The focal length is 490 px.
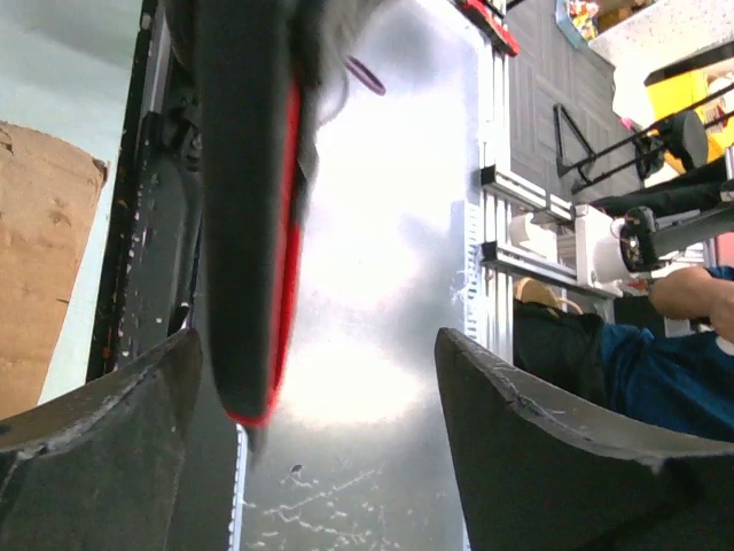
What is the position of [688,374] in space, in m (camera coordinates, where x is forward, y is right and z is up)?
(0.909, 0.562, -0.174)

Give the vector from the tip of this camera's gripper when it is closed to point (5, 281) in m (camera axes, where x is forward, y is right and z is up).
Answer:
(0.020, -0.117, 0.016)

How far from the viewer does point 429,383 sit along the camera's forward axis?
2.128ft

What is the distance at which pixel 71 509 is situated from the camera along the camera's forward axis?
0.069 m

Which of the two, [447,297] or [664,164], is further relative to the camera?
[664,164]

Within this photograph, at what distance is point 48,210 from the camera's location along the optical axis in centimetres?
18.2

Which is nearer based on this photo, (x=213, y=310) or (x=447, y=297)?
(x=213, y=310)

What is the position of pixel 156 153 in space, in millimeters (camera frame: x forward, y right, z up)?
(426, -189, 109)

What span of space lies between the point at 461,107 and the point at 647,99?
372.1cm

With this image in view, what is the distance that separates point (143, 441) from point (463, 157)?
0.727m

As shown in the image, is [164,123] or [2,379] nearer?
[2,379]

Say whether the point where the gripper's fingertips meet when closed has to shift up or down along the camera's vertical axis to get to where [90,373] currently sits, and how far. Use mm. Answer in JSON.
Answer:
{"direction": "down", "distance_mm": 60}

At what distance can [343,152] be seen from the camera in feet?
1.937

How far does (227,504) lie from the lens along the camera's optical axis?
0.432 meters

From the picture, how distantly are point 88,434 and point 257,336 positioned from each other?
0.153ft

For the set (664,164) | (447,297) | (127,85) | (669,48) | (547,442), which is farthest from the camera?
(669,48)

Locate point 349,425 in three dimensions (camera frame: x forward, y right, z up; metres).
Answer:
(0.546, -0.021, -0.166)

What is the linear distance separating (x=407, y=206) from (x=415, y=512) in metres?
0.386

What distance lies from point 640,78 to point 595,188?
50.12 inches

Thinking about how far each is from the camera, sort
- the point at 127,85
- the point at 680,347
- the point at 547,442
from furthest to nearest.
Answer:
the point at 680,347
the point at 127,85
the point at 547,442

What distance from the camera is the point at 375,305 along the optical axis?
598 millimetres

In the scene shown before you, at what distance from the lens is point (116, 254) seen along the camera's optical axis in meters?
0.399

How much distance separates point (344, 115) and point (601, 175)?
3.055m

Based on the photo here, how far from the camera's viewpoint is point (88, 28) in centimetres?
40.1

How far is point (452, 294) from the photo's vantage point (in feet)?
2.307

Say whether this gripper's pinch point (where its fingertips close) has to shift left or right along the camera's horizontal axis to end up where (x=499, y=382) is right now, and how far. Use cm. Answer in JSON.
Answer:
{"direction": "right", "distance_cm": 4.1}

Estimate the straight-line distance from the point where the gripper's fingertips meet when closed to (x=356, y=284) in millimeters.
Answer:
432
